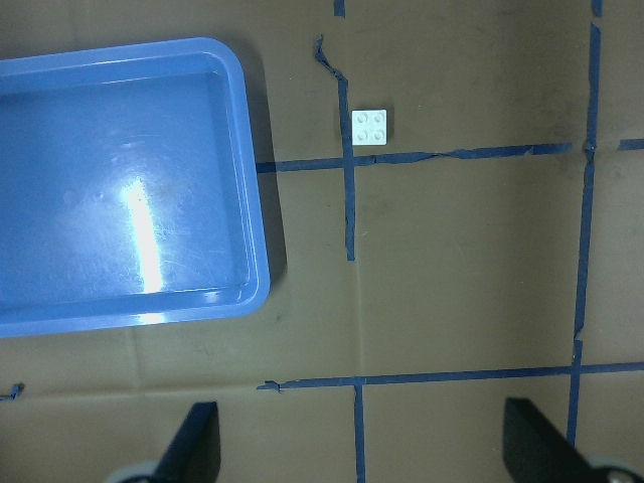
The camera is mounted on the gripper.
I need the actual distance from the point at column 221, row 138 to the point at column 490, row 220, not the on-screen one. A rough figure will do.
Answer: Somewhere around 282 millimeters.
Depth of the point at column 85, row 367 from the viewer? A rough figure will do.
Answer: Approximately 517 millimeters.
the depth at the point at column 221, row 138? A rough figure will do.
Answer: Roughly 459 millimeters.
